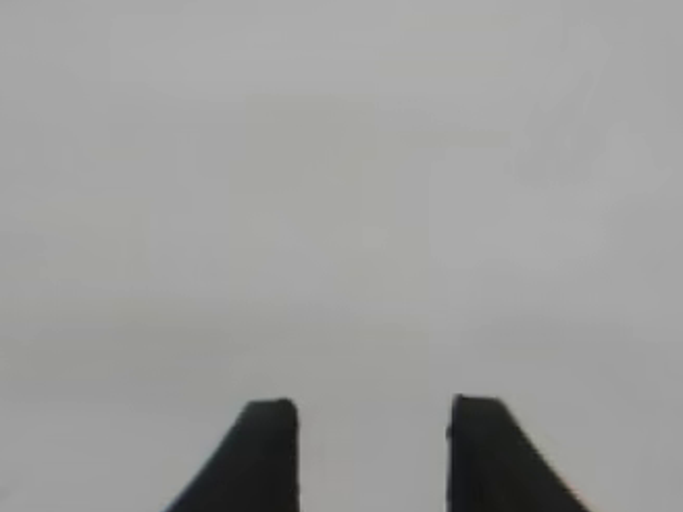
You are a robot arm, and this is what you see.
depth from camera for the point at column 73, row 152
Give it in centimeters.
About 36.6 cm.

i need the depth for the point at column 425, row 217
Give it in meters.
About 0.350 m.

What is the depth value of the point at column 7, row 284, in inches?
About 13.5 in.

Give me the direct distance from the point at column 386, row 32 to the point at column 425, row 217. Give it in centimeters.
About 7.9 cm.

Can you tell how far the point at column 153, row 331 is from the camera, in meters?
About 0.333 m.

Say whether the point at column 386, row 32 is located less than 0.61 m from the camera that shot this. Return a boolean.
True

